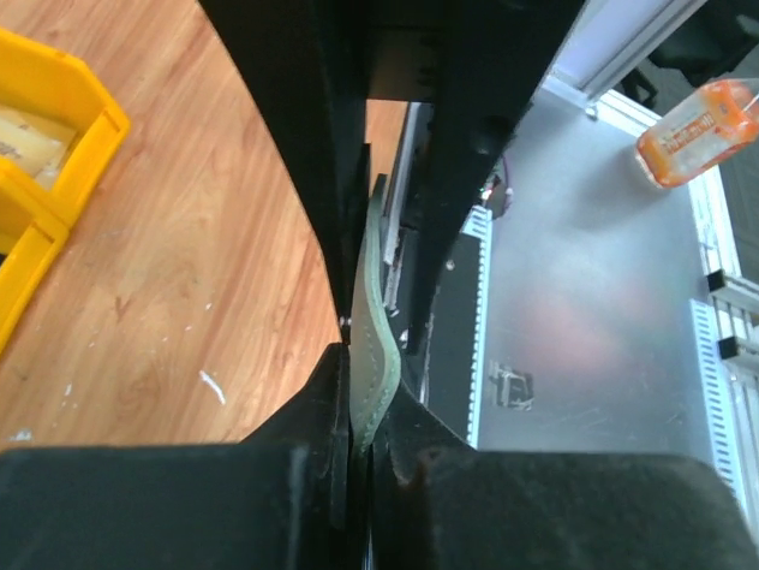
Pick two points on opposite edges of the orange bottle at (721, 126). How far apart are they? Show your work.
Real span ≈ 10.3 cm
Opposite edges: (697, 89), (737, 151)
Span in the image = √((737 - 697)² + (151 - 89)²) = 74 px
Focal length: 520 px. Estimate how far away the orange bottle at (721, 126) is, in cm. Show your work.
Depth = focal length × real span / span in the image = 520 × 10.3 / 74 = 72.4 cm
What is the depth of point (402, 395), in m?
0.107
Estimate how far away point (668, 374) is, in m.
0.652
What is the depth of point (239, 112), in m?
0.551
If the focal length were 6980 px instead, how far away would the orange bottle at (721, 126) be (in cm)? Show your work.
Depth = focal length × real span / span in the image = 6980 × 10.3 / 74 = 971.5 cm
